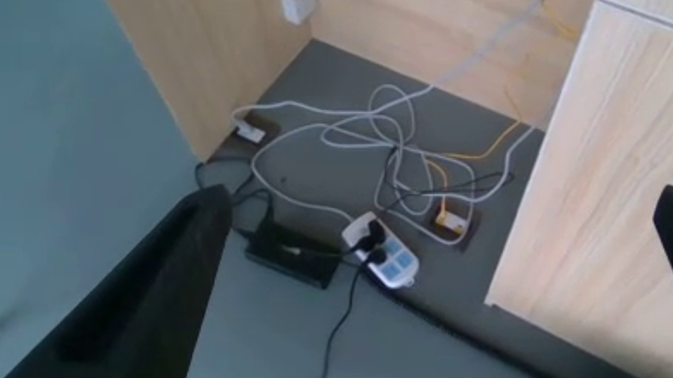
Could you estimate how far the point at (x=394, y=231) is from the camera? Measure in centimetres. Roughly 117.0 cm.
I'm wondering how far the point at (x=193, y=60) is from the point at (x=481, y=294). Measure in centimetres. My estimate is 71.2 cm.
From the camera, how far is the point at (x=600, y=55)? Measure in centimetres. Close to 50.9 cm.
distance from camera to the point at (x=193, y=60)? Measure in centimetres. About 115.9 cm from the camera.
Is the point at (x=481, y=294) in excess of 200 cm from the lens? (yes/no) no
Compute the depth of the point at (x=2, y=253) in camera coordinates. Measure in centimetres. It's 119.2 cm away.
